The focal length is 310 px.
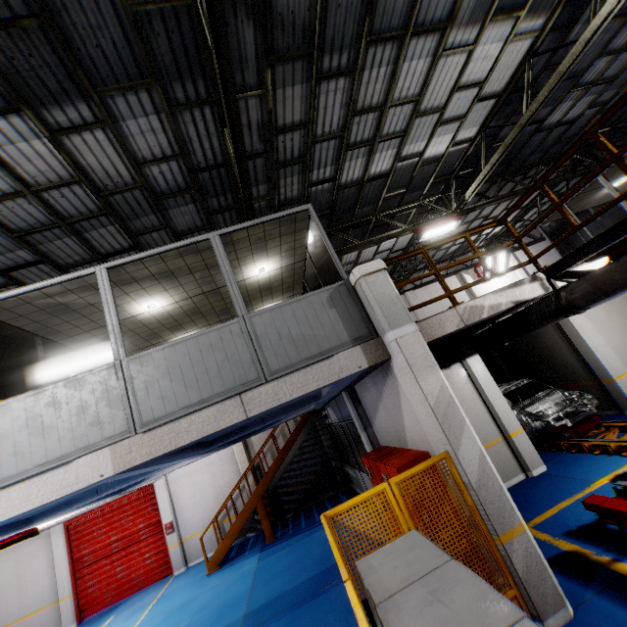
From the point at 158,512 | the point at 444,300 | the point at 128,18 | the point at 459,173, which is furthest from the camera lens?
the point at 444,300

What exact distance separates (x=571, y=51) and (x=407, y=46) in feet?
12.3

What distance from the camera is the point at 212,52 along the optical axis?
4195 millimetres

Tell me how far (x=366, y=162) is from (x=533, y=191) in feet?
15.0

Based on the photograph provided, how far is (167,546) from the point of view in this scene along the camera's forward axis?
13.7 metres

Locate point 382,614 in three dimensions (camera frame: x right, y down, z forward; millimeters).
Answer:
(412, 1796, 1869)

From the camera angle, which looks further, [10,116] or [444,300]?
[444,300]

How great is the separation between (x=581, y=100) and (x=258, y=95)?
441 inches

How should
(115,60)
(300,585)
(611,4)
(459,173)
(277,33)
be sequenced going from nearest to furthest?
1. (115,60)
2. (277,33)
3. (611,4)
4. (300,585)
5. (459,173)

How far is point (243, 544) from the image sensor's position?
13375mm

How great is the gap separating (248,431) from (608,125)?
58.4ft

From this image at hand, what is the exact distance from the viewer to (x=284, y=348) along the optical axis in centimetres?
518

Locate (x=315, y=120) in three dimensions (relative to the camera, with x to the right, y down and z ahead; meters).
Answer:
(0.05, -4.29, 6.96)

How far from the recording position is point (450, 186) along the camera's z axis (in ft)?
39.3

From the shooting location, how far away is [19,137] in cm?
504

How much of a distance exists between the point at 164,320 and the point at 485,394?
8799 millimetres

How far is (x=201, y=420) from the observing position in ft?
15.3

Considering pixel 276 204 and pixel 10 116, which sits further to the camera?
pixel 276 204

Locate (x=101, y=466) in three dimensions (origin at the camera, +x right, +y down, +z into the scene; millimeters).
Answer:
(-2949, 2132, 4359)

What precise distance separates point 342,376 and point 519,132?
851 cm

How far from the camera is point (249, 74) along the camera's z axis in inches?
219

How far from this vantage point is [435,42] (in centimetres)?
644

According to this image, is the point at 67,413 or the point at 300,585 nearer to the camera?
the point at 67,413
